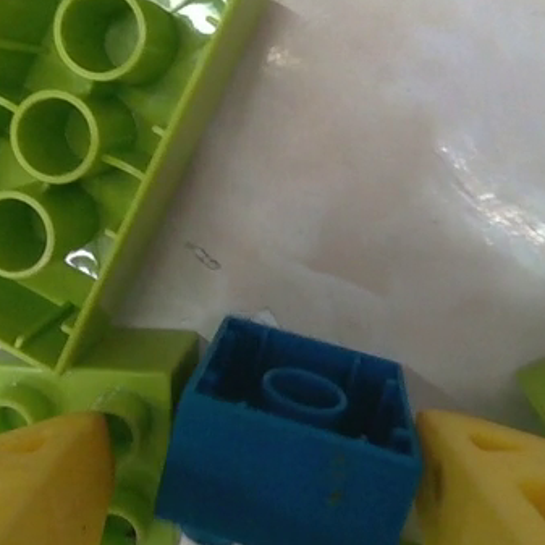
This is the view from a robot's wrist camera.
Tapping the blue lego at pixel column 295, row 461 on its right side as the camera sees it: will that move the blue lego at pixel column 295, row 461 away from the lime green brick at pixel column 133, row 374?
no
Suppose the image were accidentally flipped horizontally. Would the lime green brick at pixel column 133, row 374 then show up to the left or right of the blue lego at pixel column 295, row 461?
right
